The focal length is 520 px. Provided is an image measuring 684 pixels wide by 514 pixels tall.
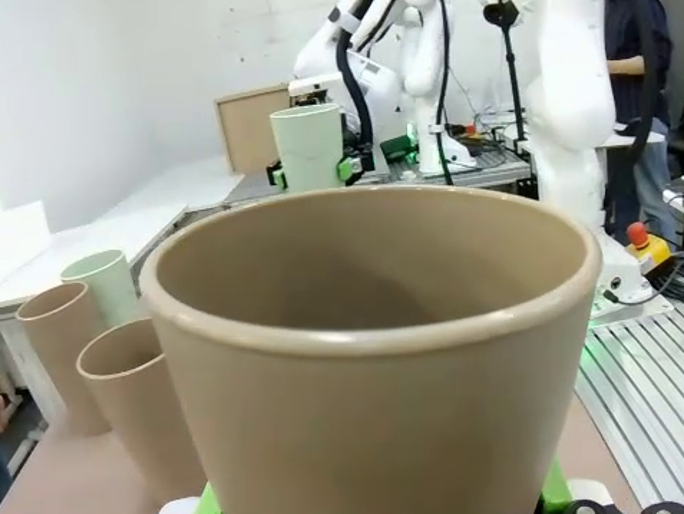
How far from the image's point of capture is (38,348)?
18.86 inches

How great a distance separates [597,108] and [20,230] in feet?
4.820

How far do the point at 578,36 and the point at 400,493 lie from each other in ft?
2.538

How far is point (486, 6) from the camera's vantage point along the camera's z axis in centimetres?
192.7

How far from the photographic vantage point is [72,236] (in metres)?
1.518

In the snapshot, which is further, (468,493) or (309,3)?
(309,3)

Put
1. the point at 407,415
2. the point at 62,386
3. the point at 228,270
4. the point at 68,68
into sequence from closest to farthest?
the point at 407,415 → the point at 228,270 → the point at 62,386 → the point at 68,68

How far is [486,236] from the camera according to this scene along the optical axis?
0.364ft

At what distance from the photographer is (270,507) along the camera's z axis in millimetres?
74

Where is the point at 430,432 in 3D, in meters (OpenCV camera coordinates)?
(0.011, 0.022, 0.063)

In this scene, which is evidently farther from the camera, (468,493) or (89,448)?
(89,448)

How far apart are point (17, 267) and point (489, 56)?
286.3 cm

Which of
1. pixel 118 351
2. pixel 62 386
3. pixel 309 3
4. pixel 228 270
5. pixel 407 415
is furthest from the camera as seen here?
pixel 309 3

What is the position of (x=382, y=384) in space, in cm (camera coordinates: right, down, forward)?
(0.5, 1.5, 5.9)

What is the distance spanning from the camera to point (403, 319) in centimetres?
12.4

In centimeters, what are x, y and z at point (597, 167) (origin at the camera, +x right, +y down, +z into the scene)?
(41.7, -15.1, 77.8)

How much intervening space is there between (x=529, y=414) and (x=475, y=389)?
0.53 inches

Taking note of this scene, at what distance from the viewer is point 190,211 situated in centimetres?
182.5

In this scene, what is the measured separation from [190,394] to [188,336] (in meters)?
0.013

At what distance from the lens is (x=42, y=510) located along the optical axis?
416 millimetres

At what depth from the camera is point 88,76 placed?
2.494 metres

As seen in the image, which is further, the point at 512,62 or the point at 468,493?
the point at 512,62
